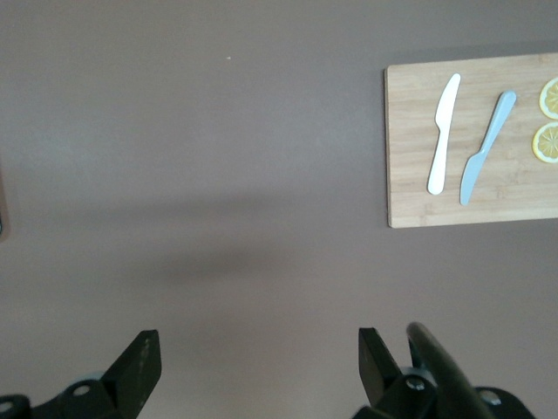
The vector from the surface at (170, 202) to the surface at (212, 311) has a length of 19cm.
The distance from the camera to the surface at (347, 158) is 51cm.
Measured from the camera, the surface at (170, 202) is 52cm away.
